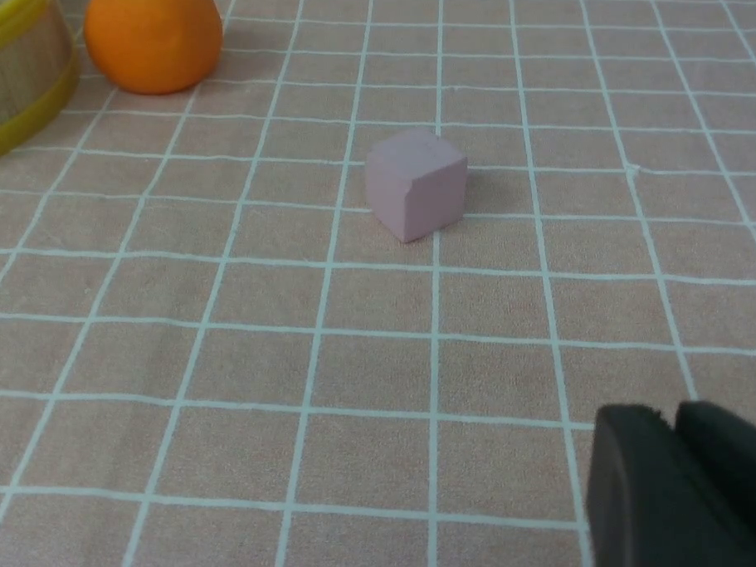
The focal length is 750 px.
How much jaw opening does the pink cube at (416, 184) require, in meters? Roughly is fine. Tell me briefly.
The real-world width of the pink cube at (416, 184) is close to 0.05 m.

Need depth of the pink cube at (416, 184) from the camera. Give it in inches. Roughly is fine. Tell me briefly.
From where the picture was taken, the pink cube at (416, 184) is about 13 in away.

